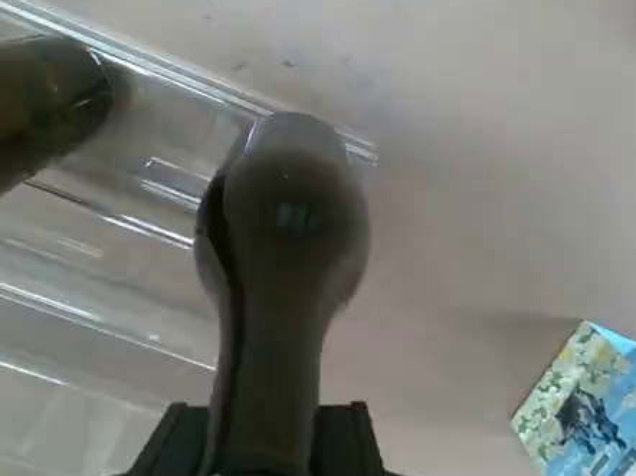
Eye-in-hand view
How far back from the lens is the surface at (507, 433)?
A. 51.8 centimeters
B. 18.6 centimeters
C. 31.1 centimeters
A
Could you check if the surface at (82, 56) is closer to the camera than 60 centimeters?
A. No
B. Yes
B
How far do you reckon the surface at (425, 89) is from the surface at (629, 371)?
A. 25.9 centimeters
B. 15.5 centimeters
A
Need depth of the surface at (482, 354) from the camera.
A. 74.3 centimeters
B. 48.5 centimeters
B
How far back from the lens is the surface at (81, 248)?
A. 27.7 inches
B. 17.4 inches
B
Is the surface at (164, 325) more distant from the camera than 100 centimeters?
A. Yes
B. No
B
